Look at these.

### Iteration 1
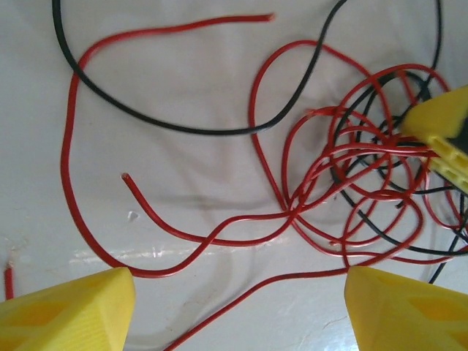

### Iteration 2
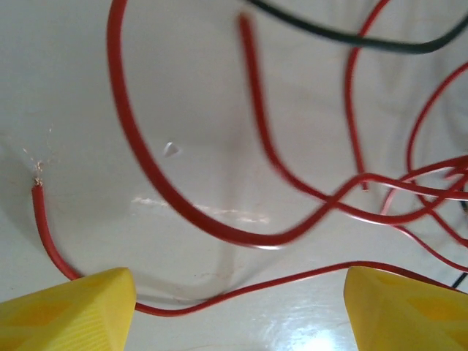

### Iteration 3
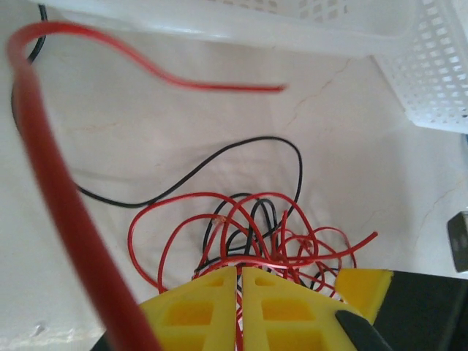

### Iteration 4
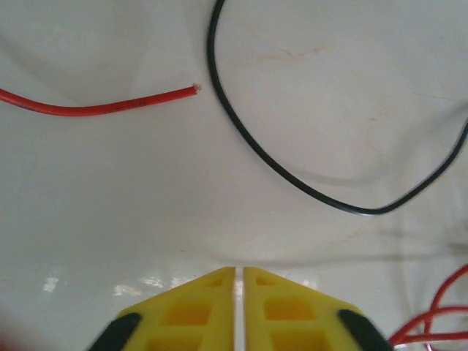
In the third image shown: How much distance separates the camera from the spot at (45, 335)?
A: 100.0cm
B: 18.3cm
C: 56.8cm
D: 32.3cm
B
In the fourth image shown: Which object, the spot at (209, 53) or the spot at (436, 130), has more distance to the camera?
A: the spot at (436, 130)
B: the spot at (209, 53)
A
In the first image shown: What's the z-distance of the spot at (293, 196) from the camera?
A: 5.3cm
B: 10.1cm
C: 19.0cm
C
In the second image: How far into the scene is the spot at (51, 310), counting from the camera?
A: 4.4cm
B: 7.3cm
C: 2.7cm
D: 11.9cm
B
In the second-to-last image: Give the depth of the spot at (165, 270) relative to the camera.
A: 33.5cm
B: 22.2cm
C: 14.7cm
B
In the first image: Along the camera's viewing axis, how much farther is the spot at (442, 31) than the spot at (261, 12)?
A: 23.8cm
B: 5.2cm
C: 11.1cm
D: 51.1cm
B
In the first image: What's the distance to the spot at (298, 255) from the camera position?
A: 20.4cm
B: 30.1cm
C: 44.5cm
A
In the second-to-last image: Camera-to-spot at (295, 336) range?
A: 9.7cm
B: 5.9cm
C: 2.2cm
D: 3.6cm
B
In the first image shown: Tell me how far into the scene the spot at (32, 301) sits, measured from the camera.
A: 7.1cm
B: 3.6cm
A
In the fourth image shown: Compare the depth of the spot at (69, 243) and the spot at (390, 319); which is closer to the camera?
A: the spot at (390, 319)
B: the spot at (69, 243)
B
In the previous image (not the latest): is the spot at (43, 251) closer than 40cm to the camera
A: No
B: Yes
B
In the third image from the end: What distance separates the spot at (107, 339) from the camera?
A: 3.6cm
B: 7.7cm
B
